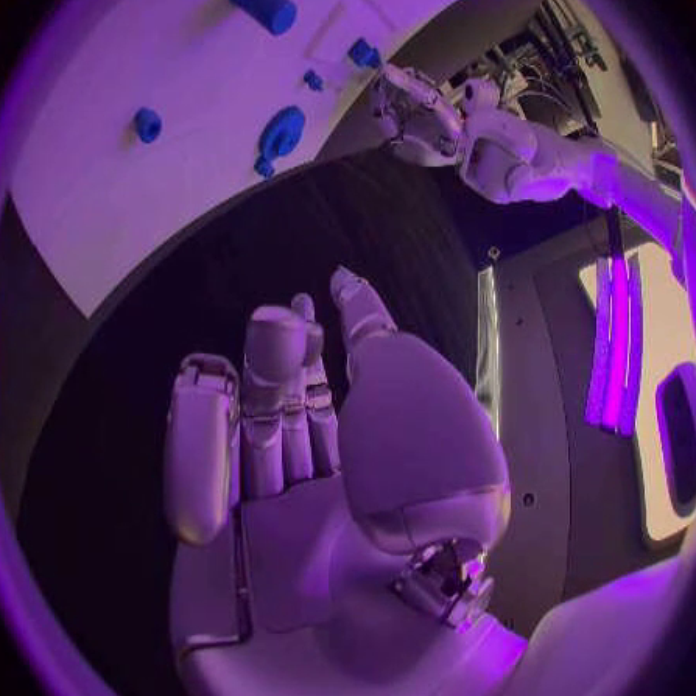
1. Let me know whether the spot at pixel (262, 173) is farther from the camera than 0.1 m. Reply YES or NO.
YES
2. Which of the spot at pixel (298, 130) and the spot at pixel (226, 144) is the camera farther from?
spot at pixel (298, 130)
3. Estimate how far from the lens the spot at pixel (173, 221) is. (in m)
0.151
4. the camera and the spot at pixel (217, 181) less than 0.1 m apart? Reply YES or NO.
NO
